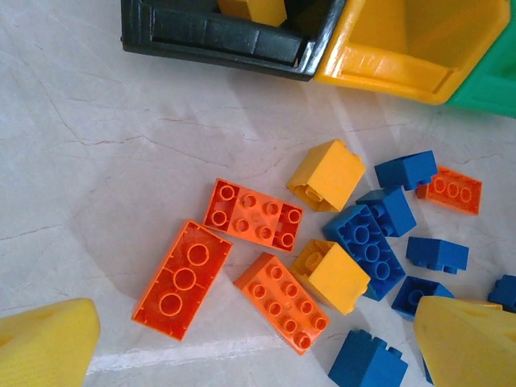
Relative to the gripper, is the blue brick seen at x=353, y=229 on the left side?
no

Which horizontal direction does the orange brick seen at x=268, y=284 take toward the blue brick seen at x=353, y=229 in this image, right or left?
right

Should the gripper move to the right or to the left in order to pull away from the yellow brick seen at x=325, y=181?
left

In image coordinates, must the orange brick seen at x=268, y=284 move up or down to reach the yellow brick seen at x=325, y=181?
up

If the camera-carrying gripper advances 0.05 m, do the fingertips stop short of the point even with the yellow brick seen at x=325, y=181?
yes

